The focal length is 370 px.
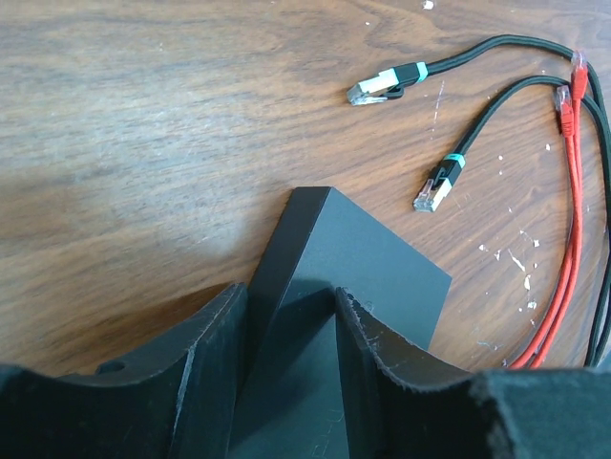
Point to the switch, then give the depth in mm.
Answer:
(372, 268), 164 mm

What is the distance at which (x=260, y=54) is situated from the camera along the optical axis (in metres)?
0.150

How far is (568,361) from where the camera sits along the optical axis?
0.389 metres

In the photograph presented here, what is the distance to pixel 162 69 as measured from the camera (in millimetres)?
129

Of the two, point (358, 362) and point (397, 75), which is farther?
point (397, 75)

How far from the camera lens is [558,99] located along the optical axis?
317 millimetres

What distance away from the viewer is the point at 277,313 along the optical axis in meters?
0.137

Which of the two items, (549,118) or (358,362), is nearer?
(358,362)

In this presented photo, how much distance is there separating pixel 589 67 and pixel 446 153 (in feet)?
0.756

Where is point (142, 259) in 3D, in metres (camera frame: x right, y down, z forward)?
(-0.059, 0.009, 0.130)

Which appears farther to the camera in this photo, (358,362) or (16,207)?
(16,207)

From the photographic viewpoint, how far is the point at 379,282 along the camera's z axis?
0.551 ft

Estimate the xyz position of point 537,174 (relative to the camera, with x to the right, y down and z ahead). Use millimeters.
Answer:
(190, -49, 309)

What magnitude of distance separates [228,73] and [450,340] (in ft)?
0.698

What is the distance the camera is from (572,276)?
0.358 m

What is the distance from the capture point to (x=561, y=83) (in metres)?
0.314

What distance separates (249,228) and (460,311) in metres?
0.172

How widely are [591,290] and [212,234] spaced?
17.58 inches
